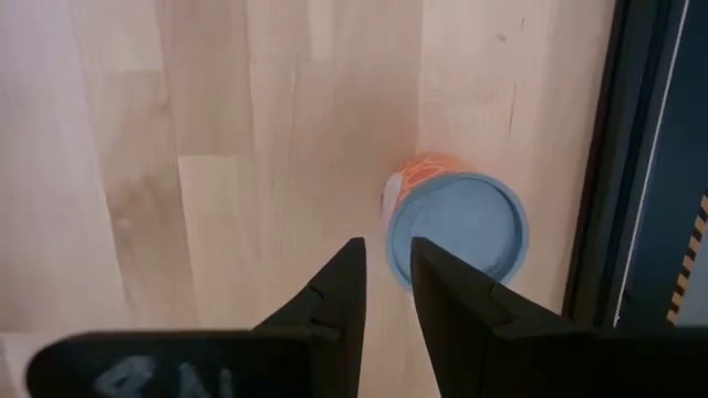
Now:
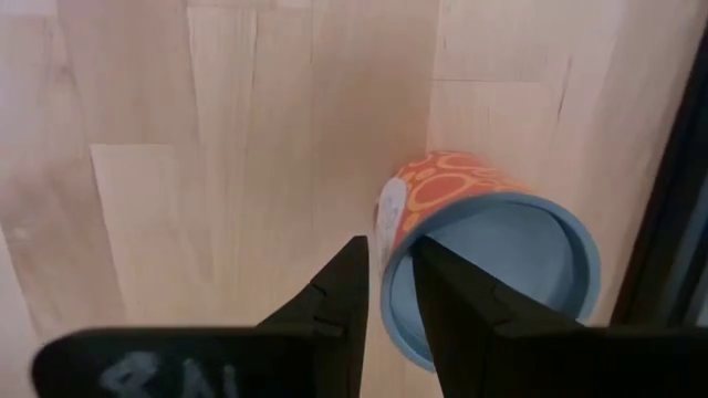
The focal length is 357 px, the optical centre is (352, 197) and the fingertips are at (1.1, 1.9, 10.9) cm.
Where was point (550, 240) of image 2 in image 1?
[496, 208]
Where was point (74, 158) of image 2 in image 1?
[165, 167]
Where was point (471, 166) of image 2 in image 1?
[446, 160]
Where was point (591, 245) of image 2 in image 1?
[520, 208]
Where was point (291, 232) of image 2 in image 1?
[318, 219]
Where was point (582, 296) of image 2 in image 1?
[515, 256]
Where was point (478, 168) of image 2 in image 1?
[449, 162]
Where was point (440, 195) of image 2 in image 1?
[422, 178]
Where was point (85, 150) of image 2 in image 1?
[174, 161]
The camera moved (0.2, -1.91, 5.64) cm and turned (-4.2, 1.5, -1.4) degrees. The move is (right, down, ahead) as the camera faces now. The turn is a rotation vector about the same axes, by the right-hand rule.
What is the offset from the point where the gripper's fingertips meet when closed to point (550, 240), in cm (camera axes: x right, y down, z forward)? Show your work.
In image 1: (496, 208)
Lens distortion: small
With the camera's turn undone = (496, 208) rotated by (4.2, -1.5, 1.4) degrees = (485, 185)
Shift in x = 485 − 550 = -65 px
Pixels from centre = 485 − 352 = 133 px
Depth = (focal length × move right − pixels from centre × move ahead) / shift = (357 × 0.2 − 133 × 5.64) / (-65) = (71.4 − 750.12) / (-65) = -678.72 / (-65) = 10.4 cm
Right of the camera = (x − centre x) × depth / focal length = (550 − 352) × 10.4 / 357 = 5.8 cm
Down from the camera = (y − centre y) × depth / focal length = (240 − 197) × 10.4 / 357 = 1.3 cm
Offset = (right, down, depth) − fingertips = (5.8, 1.3, 10.4) − (1.1, 1.9, 10.9) = (4.7, -0.6, -0.5) cm
Between the fingers? maybe
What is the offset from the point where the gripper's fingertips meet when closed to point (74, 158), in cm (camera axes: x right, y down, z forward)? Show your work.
In image 1: (165, 167)
Lens distortion: small
With the camera's turn undone = (165, 167) rotated by (4.2, -1.5, 1.4) degrees = (152, 135)
Shift in x = 152 − 74 = 78 px
Pixels from centre = 152 − 352 = -200 px
Depth = (focal length × move right − pixels from centre × move ahead) / shift = (357 × 0.2 − (-200) × 5.64) / 78 = (71.4 − (-1128)) / 78 = 1199.4 / 78 = 15.4 cm
Right of the camera ≈ -12.2 cm
Down from the camera ≈ -1.7 cm
Offset = (right, down, depth) − fingertips = (-12.2, -1.7, 15.4) − (1.1, 1.9, 10.9) = (-13.3, -3.6, 4.5) cm
Between the fingers? no
